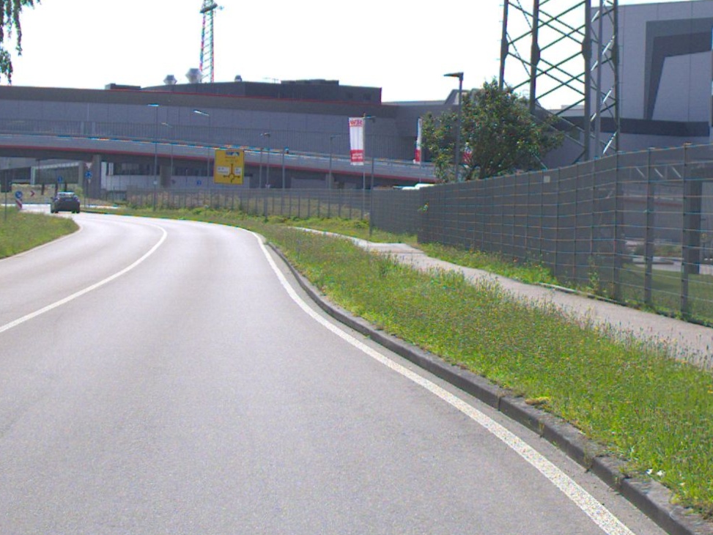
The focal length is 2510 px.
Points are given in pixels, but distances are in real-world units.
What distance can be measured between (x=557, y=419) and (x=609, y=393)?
3.26ft

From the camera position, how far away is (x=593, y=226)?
134 feet

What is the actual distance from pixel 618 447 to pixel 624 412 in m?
1.67

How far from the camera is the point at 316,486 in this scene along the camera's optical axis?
13328 mm

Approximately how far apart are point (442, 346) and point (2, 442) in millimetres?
8331

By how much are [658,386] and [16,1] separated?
170 feet

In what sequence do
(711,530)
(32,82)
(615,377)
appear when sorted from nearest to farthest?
(711,530) < (615,377) < (32,82)

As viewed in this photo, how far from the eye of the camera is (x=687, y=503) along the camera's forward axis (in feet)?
38.7

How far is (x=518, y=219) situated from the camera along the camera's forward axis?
54.5 meters

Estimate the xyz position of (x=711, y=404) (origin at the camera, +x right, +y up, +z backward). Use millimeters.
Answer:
(2297, -881, -16231)

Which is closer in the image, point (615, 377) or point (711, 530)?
point (711, 530)

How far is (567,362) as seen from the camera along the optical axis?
63.9ft

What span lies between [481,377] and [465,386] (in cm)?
23

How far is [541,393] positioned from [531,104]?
62.6m

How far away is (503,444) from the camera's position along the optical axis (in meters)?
15.6

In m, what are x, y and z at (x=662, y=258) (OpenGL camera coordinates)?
(4.11, 0.13, -33.77)

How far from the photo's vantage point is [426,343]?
79.5 ft

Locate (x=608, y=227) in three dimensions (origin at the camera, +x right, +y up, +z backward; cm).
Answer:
(392, 61, -3900)

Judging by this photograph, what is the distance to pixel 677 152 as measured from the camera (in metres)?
32.8

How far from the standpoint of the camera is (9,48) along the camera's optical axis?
70.5 metres

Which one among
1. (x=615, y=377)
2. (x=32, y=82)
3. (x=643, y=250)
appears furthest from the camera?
(x=32, y=82)

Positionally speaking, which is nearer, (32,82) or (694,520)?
(694,520)
